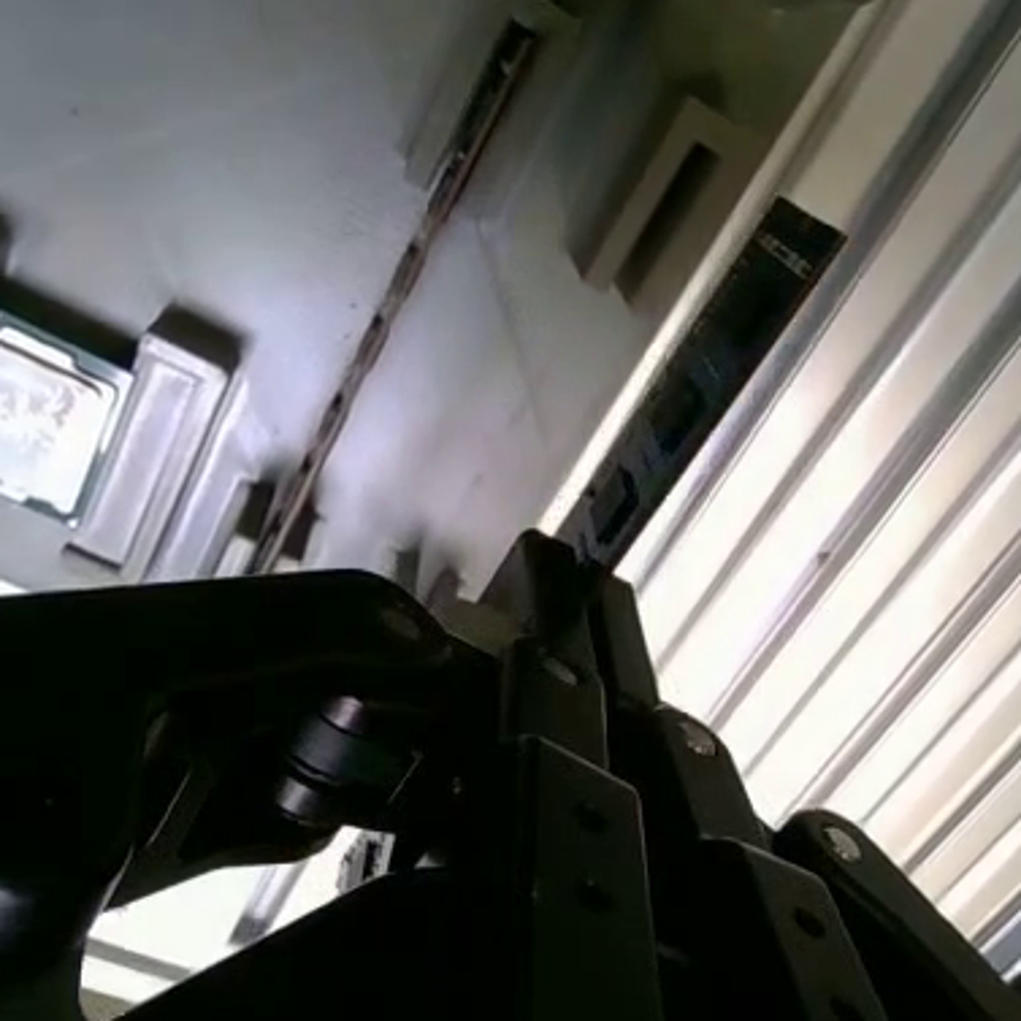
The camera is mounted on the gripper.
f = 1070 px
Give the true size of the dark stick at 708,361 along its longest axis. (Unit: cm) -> 5.3
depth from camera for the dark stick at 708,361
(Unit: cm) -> 13.7
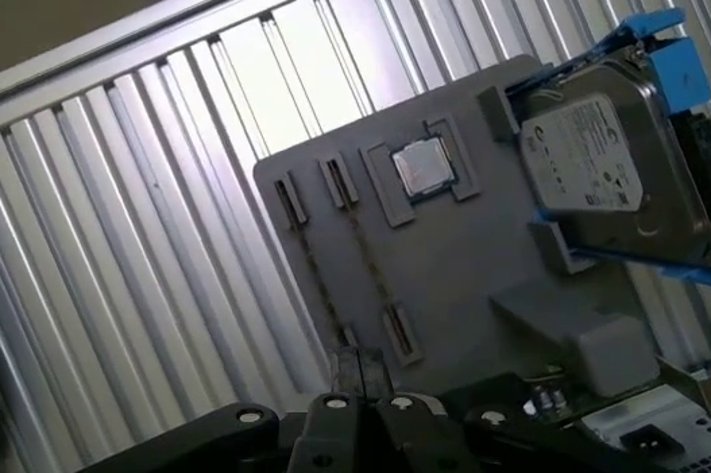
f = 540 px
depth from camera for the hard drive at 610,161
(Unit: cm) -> 25.5
